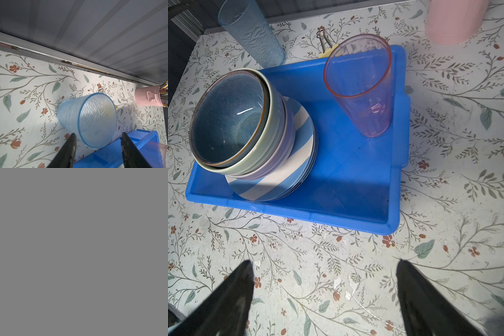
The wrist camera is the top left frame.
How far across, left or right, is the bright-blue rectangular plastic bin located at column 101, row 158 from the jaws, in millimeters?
Right by 12 millimeters
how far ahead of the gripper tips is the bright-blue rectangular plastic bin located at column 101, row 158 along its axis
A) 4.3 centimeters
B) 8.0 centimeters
B
